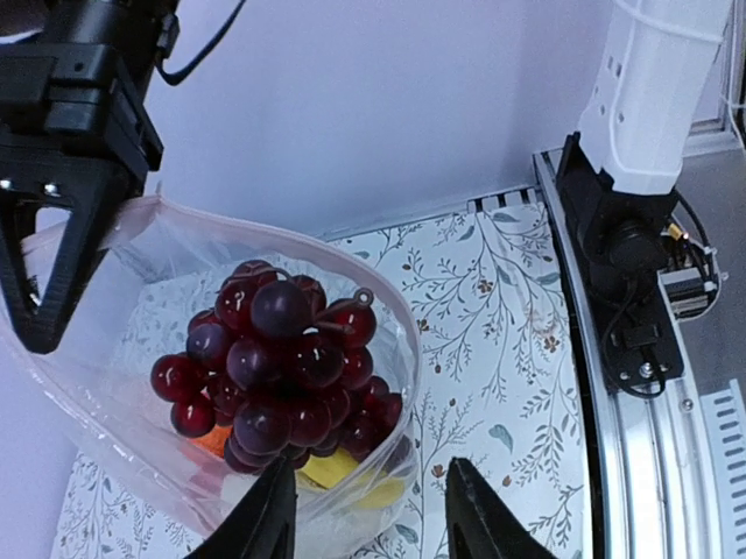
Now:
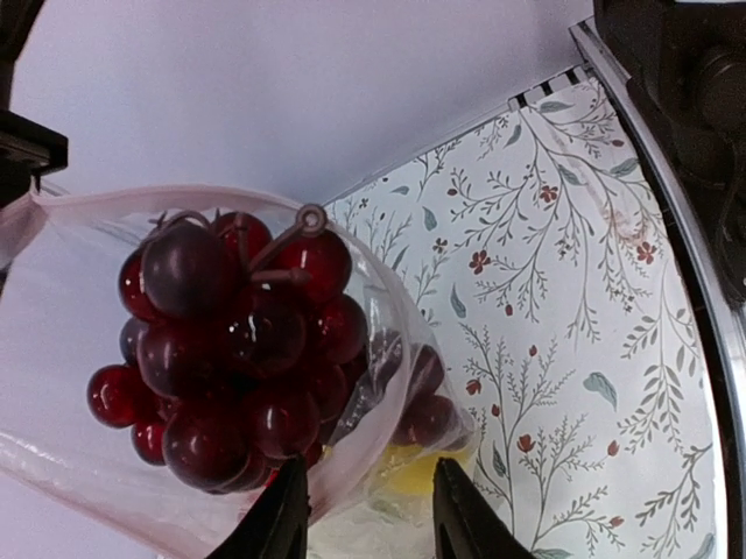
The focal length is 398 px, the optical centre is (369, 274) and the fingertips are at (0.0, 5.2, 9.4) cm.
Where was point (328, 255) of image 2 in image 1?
[365, 321]
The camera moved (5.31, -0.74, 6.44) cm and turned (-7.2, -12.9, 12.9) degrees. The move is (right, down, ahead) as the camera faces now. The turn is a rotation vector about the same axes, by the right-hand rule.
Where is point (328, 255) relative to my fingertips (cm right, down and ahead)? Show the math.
Same point in image 1: (365, 321)
Lens distortion: small
Corrected for the turn = (365, 321) rotated by (7.2, 12.9, -12.9) degrees = (460, 261)
Parallax in x = 460 - 328 = 132 px
Pixels from centre = 460 - 369 = 91 px
Depth = (focal length * move right - pixels from centre * move ahead) / parallax = (398 * 5.31 - 91 * 6.44) / 132 = (2113.38 - 586.04) / 132 = 1527.34 / 132 = 11.6 cm
Right of the camera = (x - centre x) * depth / focal length = (328 - 369) * 11.6 / 398 = -1.2 cm
Down from the camera = (y - centre y) * depth / focal length = (255 - 274) * 11.6 / 398 = -0.6 cm
Offset = (right, down, depth) - fingertips = (-1.2, -0.6, 11.6) - (0.0, 5.2, 9.4) = (-1.2, -5.8, 2.2) cm
Would the fingertips close on that exact spot? no
